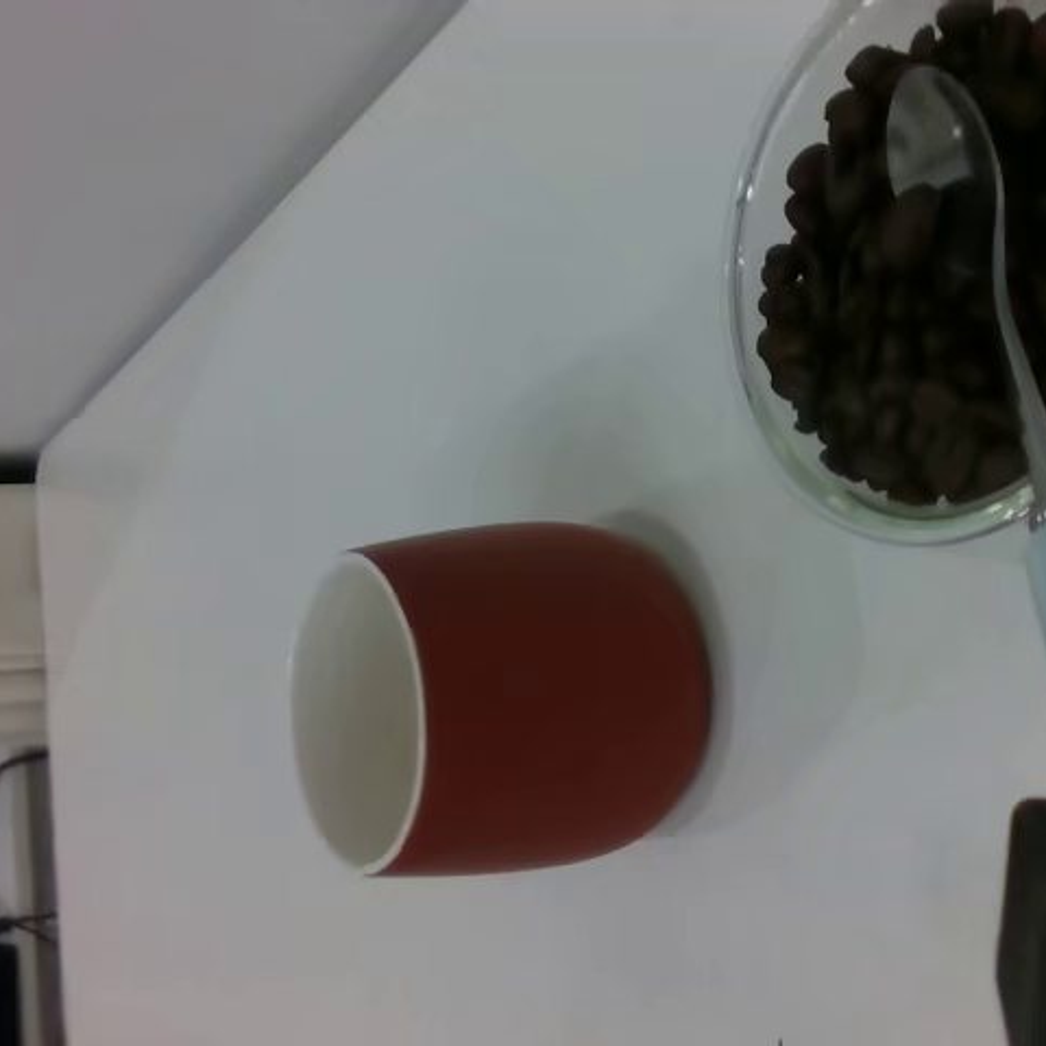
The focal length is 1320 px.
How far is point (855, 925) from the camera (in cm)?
31.2
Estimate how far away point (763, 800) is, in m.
0.34
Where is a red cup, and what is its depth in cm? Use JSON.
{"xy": [500, 687], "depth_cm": 30.6}
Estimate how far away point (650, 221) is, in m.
0.37
